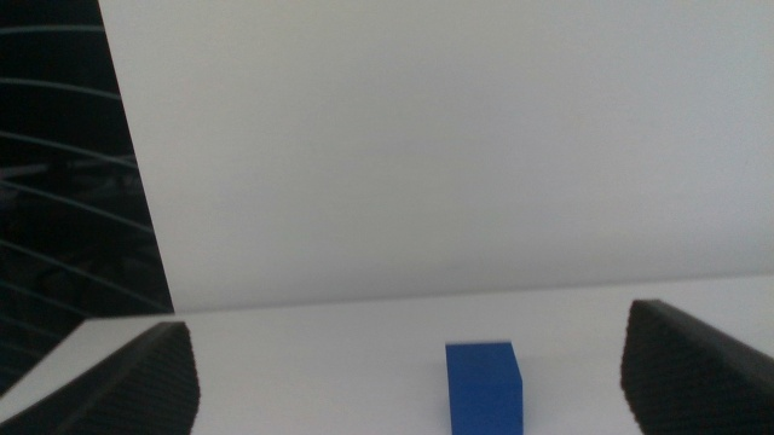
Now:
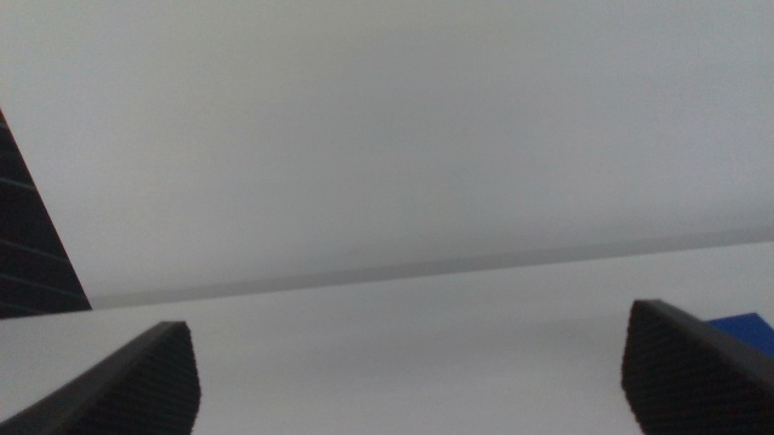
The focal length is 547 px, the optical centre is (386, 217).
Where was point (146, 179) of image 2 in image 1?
[249, 174]
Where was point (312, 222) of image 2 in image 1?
[414, 230]
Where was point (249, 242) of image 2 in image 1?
[346, 251]
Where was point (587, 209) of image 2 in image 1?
[738, 223]
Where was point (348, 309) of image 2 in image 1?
[455, 318]
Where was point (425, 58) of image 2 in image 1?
[536, 35]
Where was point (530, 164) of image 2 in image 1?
[663, 162]
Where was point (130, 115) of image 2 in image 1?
[239, 103]
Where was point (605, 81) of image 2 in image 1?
[743, 59]
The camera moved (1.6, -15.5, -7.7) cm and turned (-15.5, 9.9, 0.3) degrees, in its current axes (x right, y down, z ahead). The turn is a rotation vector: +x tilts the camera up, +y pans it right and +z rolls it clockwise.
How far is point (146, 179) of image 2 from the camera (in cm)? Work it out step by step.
Same point in image 1: (249, 174)
Lens distortion: small
Without the rotation = (249, 174) rotated by (15.5, -9.9, -0.3) degrees = (129, 11)
Shift in y = 11 − 179 = -168 px
Pixels from centre = 11 − 217 = -206 px
Depth = (focal length × move down − pixels from centre × move ahead) / shift = (547 × (-15.5) − (-206) × (-7.7)) / (-168) = (-8478.5 − 1586.2) / (-168) = -10064.7 / (-168) = 59.9 cm
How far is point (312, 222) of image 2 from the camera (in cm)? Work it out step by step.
Same point in image 1: (414, 230)
Lens distortion: small
Without the rotation = (414, 230) rotated by (15.5, -9.9, -0.3) degrees = (318, 79)
Shift in y = 79 − 222 = -143 px
Pixels from centre = 79 − 217 = -138 px
Depth = (focal length × move down − pixels from centre × move ahead) / shift = (547 × (-15.5) − (-138) × (-7.7)) / (-143) = (-8478.5 − 1062.6) / (-143) = -9541.1 / (-143) = 66.7 cm
